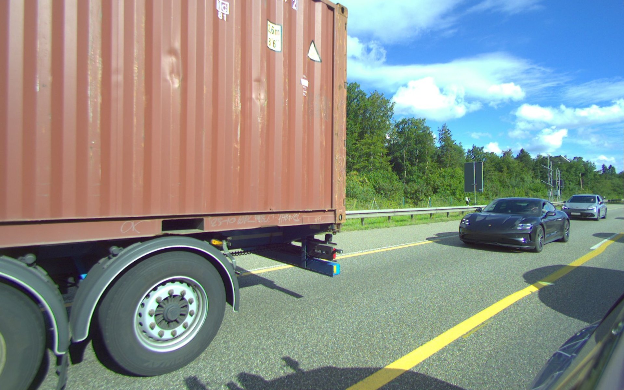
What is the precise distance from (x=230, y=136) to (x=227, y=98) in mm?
324

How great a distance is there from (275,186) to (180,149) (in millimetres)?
1014

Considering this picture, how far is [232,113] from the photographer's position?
3.00 metres

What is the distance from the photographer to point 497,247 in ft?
29.2

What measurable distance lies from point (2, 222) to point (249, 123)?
6.23ft

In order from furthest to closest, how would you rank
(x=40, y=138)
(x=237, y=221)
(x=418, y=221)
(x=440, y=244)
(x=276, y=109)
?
1. (x=418, y=221)
2. (x=440, y=244)
3. (x=276, y=109)
4. (x=237, y=221)
5. (x=40, y=138)

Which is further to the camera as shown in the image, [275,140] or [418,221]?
[418,221]

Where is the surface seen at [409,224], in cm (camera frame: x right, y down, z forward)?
(474, 150, 1508)

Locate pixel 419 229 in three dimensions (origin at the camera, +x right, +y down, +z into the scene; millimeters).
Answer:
(4471, 1489, 12888)

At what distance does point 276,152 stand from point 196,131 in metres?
0.85

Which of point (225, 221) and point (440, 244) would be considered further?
point (440, 244)

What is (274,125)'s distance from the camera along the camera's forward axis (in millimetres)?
3295

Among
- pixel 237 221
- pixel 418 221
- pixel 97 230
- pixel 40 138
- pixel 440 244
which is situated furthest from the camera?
pixel 418 221

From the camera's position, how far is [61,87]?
2144 mm

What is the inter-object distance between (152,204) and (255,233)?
192 centimetres

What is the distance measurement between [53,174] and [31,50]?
2.51ft

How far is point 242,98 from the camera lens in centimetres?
304

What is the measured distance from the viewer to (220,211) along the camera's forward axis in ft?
9.63

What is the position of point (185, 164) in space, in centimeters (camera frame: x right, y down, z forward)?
(-104, -22, 275)

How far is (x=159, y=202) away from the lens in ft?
8.49

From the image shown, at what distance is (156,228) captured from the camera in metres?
2.71

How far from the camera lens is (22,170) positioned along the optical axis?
2.07 metres

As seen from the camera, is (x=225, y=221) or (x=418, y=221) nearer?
(x=225, y=221)
